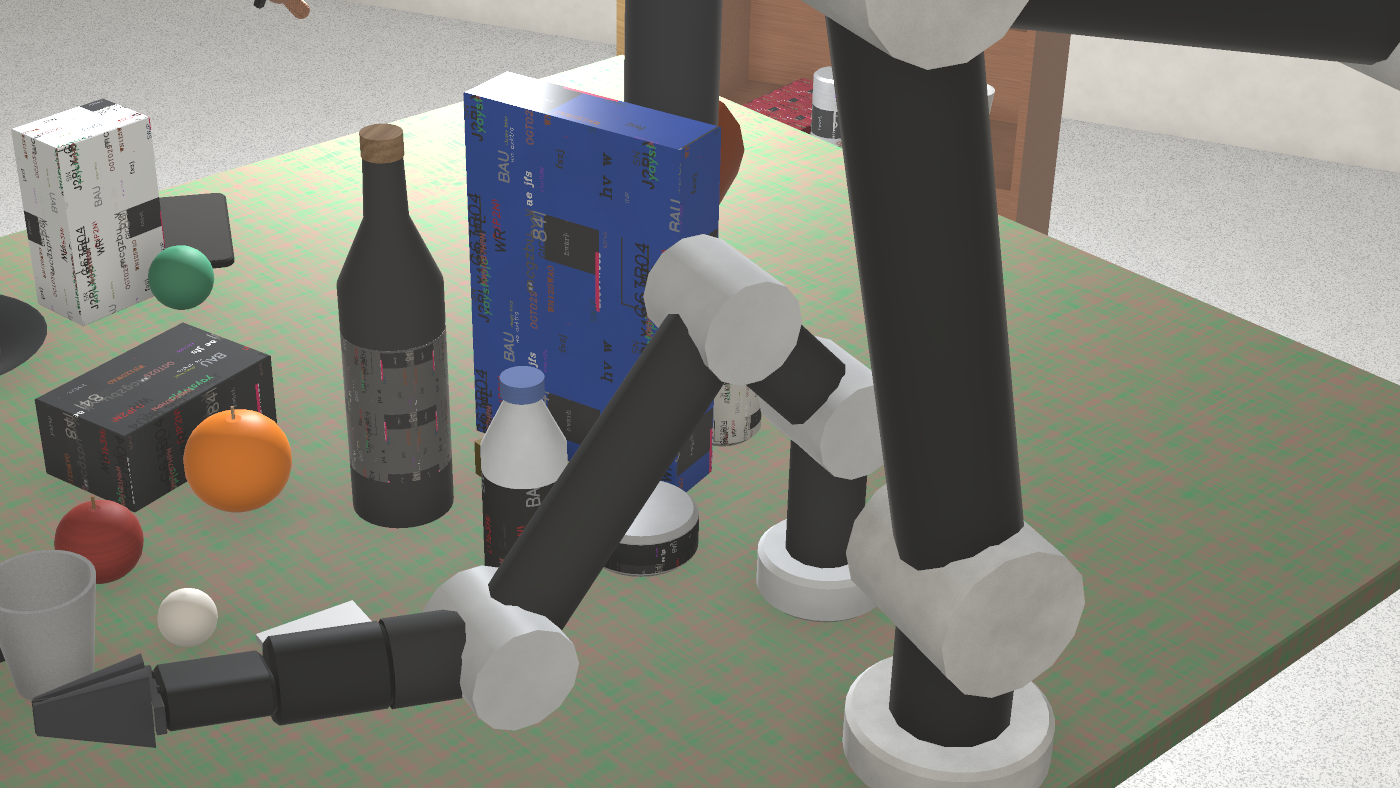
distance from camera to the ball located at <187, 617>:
1.4 metres.
